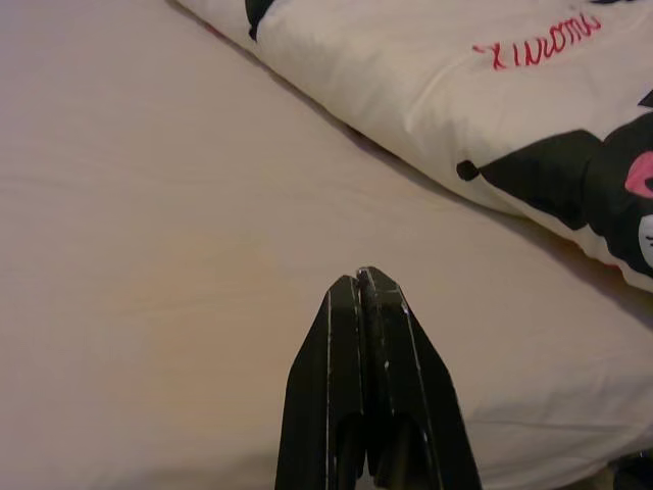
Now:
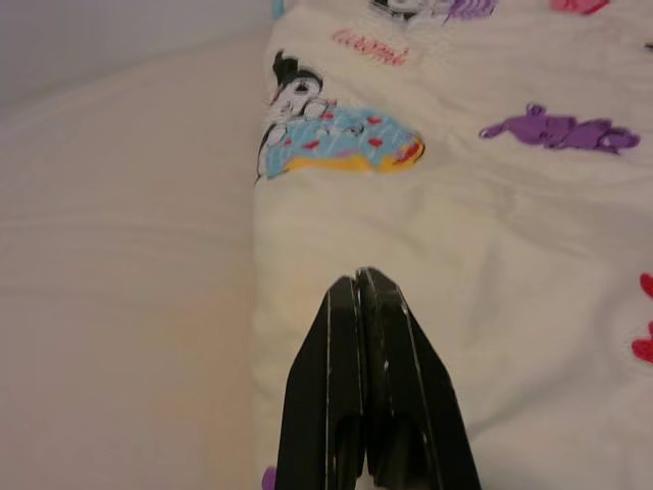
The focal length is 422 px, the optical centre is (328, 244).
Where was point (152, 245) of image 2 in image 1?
out of view
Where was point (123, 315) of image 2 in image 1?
out of view
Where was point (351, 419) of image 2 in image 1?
on the gripper
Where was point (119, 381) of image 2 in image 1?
out of view
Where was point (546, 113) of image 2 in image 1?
hidden
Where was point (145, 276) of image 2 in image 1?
out of view
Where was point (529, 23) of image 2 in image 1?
out of view
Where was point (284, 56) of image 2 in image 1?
out of view
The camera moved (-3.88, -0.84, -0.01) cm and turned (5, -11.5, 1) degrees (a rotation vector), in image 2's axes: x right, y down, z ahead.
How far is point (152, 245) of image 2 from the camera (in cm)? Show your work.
In image 1: out of view, so can't triangulate
Depth ≈ 39.8 cm
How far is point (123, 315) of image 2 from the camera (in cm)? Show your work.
In image 1: out of view, so can't triangulate
Depth ≈ 33.7 cm
